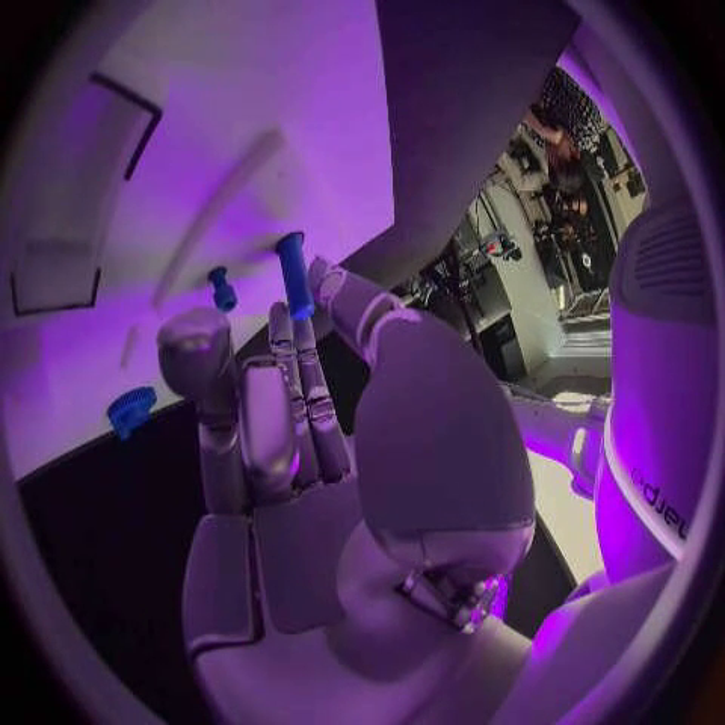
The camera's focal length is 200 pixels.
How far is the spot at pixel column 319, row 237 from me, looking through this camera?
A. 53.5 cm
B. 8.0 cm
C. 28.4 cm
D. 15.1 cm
D.
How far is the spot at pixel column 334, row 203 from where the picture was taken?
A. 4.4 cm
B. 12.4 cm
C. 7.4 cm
B.
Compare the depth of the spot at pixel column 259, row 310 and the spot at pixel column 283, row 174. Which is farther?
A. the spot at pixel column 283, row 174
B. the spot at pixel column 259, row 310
B.
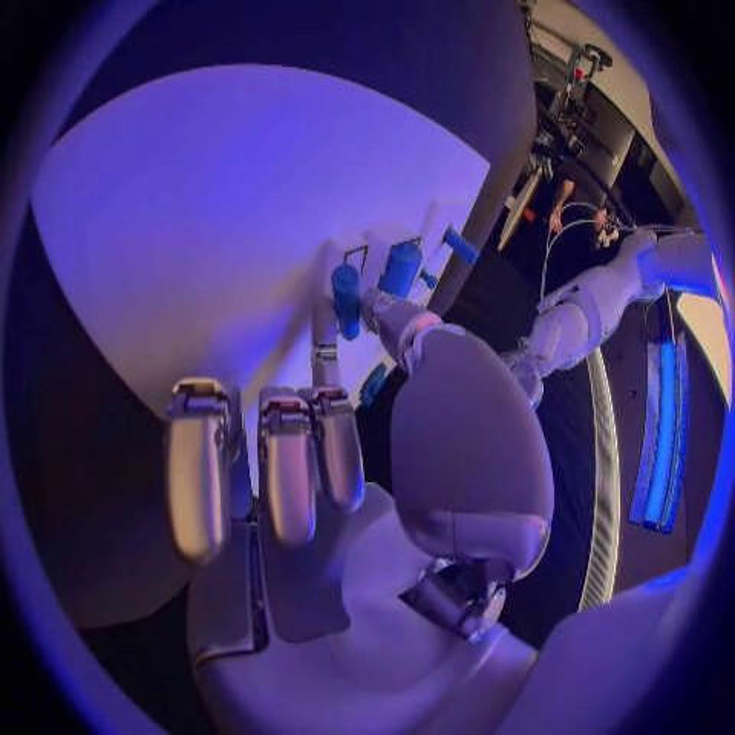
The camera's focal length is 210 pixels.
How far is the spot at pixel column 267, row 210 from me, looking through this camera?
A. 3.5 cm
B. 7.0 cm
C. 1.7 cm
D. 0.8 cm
B.
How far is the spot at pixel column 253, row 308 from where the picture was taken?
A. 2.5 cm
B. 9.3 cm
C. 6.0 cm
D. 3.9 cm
B.
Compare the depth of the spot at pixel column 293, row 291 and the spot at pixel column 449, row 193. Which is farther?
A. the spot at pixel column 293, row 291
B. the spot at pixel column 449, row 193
B.
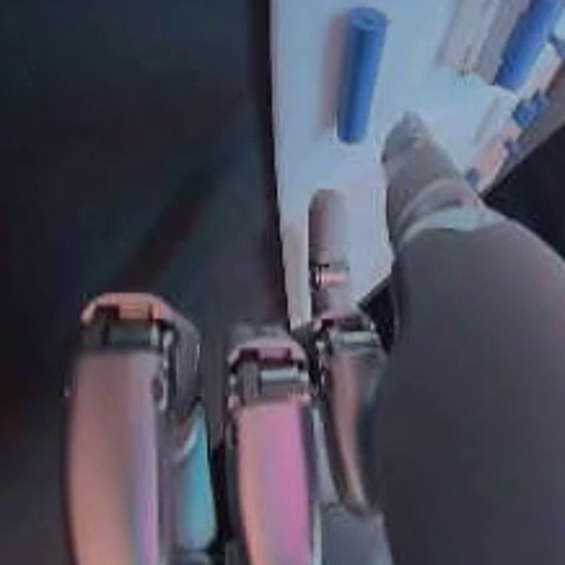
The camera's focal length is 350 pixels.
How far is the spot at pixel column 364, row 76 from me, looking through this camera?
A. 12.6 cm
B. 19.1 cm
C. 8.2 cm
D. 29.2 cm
A.
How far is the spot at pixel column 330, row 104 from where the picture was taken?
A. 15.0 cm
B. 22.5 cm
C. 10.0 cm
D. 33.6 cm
A.
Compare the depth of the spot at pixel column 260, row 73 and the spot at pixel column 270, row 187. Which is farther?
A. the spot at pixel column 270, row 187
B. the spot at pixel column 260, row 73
A.
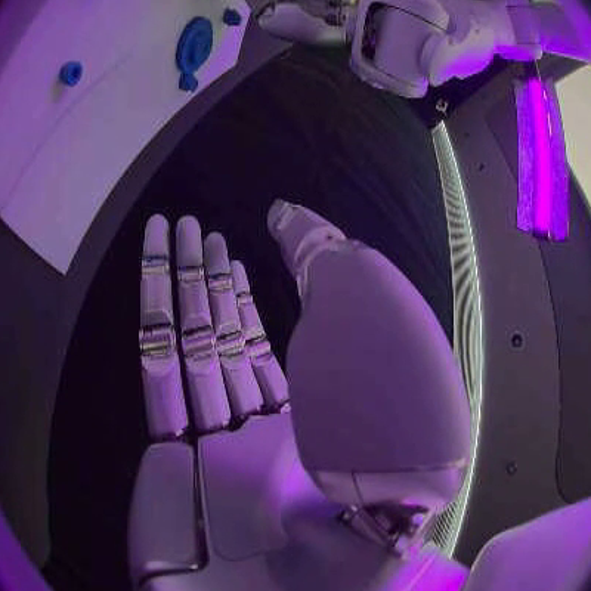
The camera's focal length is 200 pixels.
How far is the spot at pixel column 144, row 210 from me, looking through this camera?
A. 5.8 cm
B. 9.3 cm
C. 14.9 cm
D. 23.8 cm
D.
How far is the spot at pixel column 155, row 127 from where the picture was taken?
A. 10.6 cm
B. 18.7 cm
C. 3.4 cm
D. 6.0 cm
B.
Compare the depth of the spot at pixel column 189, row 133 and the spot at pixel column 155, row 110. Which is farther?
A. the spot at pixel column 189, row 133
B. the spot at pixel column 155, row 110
A.
